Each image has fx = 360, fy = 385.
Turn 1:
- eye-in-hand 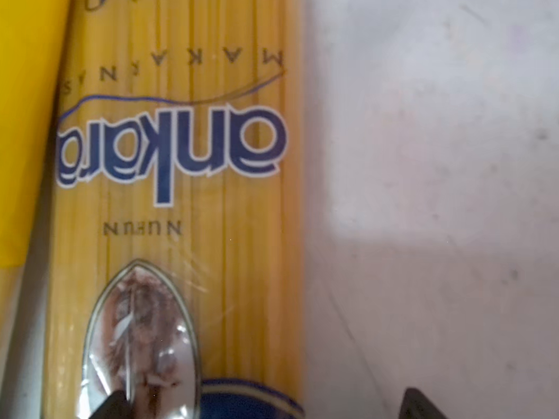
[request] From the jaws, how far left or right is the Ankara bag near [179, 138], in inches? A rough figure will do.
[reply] left 1 inch
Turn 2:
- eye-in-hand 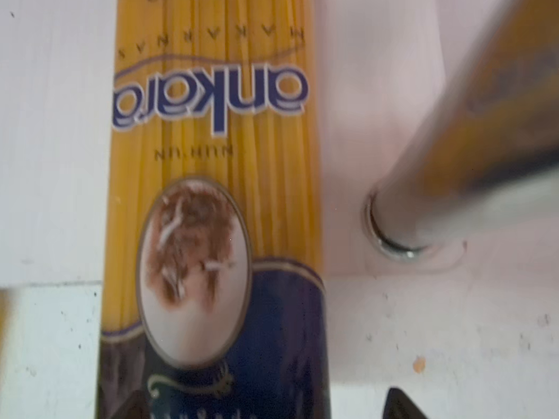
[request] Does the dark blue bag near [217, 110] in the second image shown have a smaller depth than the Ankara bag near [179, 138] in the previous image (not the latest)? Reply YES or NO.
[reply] NO
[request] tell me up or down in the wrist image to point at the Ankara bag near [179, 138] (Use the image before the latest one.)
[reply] up
